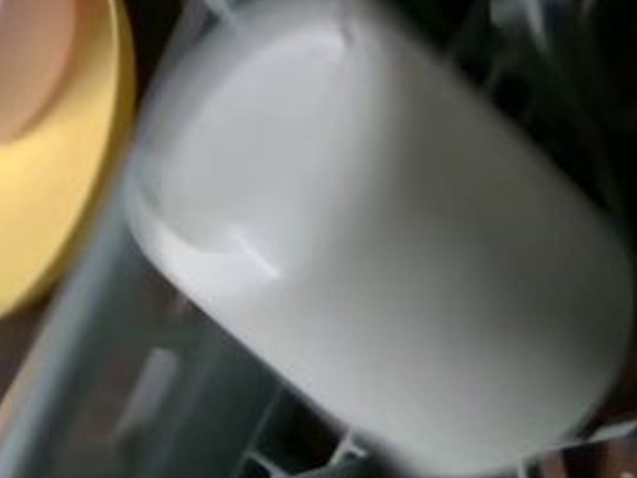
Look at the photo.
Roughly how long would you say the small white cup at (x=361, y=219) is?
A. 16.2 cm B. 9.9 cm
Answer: B
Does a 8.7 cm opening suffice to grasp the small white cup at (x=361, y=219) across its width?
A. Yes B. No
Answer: A
